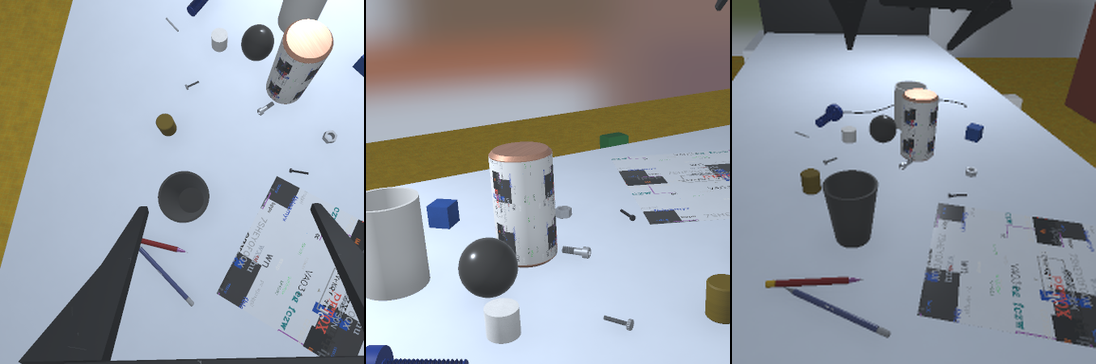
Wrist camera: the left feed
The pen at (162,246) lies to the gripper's left.
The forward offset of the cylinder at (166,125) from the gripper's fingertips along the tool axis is 0.249 m.
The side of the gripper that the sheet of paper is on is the right.
